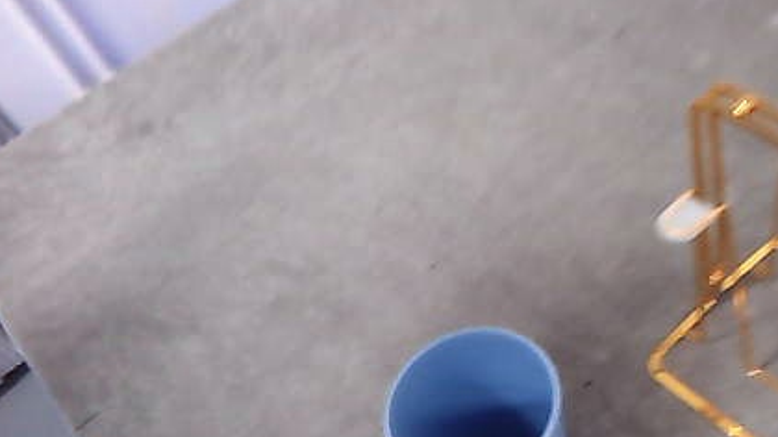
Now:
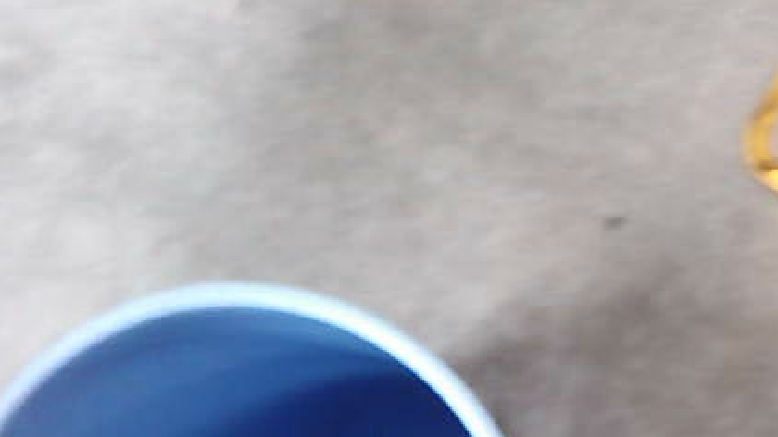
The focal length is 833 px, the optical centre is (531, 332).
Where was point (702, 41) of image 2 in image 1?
[638, 318]
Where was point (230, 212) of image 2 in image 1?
[406, 352]
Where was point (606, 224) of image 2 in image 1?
[583, 384]
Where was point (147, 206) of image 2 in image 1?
[363, 344]
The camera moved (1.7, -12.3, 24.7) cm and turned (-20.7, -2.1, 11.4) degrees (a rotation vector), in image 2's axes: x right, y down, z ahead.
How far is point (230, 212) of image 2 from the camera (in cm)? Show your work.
Match in image 1: (406, 352)
Lens distortion: small
Without the rotation = (406, 352) rotated by (20.7, 2.1, -11.4) degrees = (407, 66)
Shift in x = 407 - 230 = 177 px
Pixels from centre = 407 - 531 = -124 px
Depth = (focal length · move right - pixels from centre · move ahead) / shift = (833 · 1.7 - (-124) · 24.7) / 177 = (1416.1 - (-3062.8)) / 177 = 4478.9 / 177 = 25.3 cm
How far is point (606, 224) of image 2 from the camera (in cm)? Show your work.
Match in image 1: (583, 384)
Lens distortion: small
Without the rotation = (583, 384) rotated by (20.7, 2.1, -11.4) degrees = (596, 62)
Shift in y = 62 - 224 = -162 px
Pixels from centre = 62 - 332 = -270 px
Depth = (focal length · move down - pixels from centre · move ahead) / shift = (833 · (-12.3) - (-270) · 24.7) / (-162) = (-10245.9 - (-6669)) / (-162) = -3576.9 / (-162) = 22.1 cm
